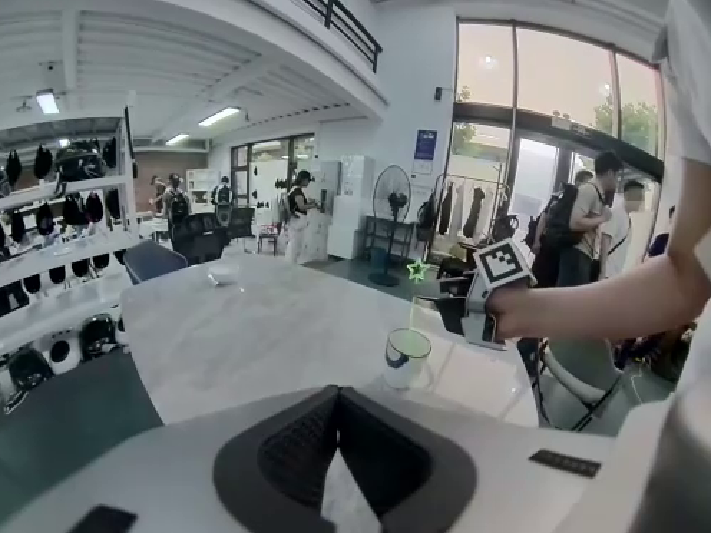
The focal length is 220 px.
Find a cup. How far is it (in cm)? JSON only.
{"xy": [412, 363], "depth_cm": 33.5}
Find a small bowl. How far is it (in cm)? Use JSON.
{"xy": [224, 274], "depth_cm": 68.2}
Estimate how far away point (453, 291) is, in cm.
33.5
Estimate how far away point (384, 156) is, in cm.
320.7
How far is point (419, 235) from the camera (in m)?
3.184
